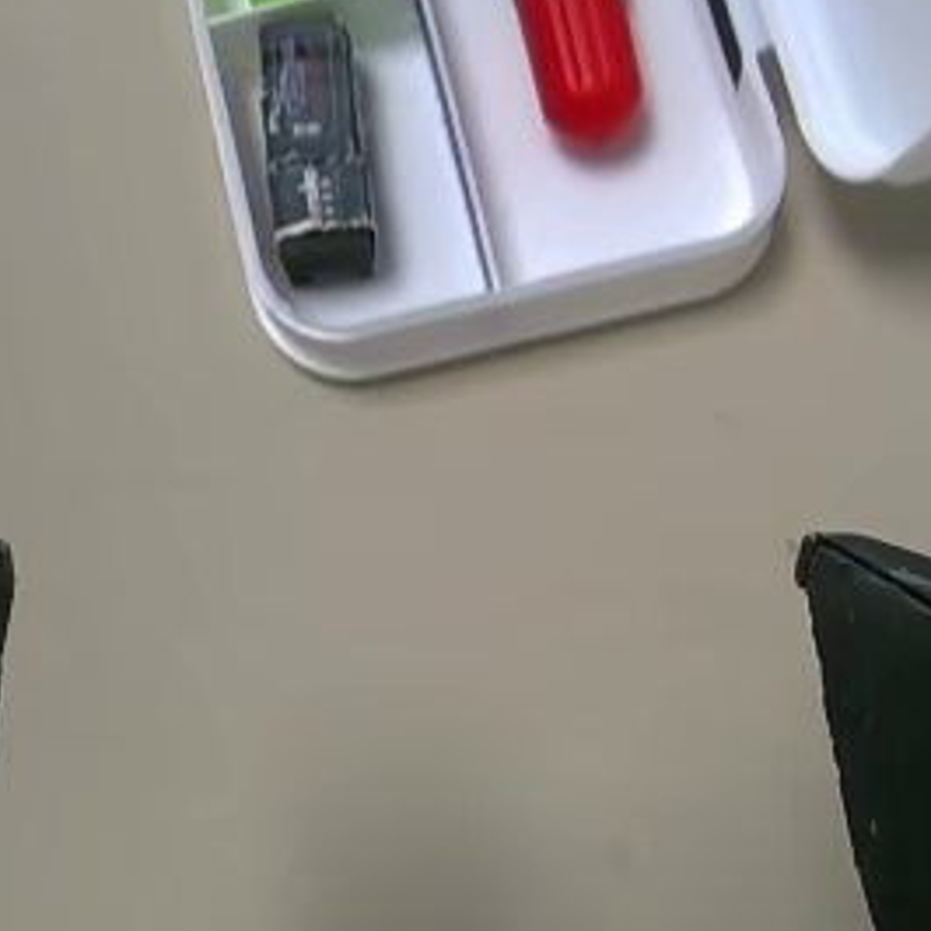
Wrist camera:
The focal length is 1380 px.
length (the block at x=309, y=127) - 4.6 cm
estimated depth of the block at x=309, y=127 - 22.7 cm
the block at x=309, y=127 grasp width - 1.7 cm
